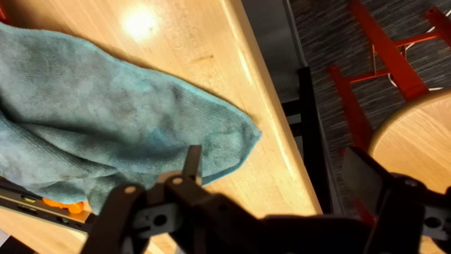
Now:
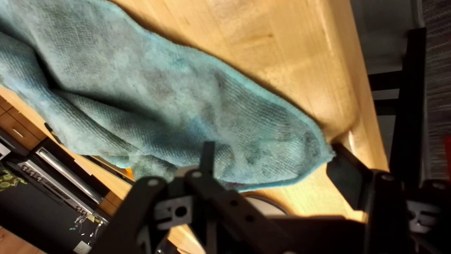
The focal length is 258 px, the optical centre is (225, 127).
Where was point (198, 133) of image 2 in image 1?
[156, 144]
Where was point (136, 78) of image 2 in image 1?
[99, 103]
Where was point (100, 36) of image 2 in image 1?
[68, 68]
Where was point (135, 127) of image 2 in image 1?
[98, 146]
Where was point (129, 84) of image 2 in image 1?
[89, 110]
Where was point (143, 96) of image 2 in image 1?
[104, 119]
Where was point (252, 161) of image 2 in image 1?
[206, 153]
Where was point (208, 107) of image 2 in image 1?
[166, 117]
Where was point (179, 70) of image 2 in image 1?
[142, 89]
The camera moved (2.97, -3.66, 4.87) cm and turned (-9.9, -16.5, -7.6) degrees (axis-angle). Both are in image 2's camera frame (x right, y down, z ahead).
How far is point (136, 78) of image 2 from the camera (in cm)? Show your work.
In image 1: (99, 103)
Lens distortion: small
Corrected for the turn = (99, 103) rotated by (9.9, 16.5, 7.6) degrees = (186, 50)
Disparity in x = 186 - 136 = 50 px
Pixels from centre = 186 - 225 = -39 px
Depth = (focal length * move right - pixels from centre * move ahead) / disparity = (258 * 2.97 - (-39) * 4.87) / 50 = (766.26 - (-189.93)) / 50 = 956.19 / 50 = 19.1 cm
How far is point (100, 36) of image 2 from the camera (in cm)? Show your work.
In image 1: (68, 68)
Lens distortion: small
Corrected for the turn = (68, 68) rotated by (9.9, 16.5, 7.6) degrees = (162, 14)
Disparity in x = 162 - 100 = 62 px
Pixels from centre = 162 - 225 = -63 px
Depth = (focal length * move right - pixels from centre * move ahead) / disparity = (258 * 2.97 - (-63) * 4.87) / 62 = (766.26 - (-306.81)) / 62 = 1073.07 / 62 = 17.3 cm
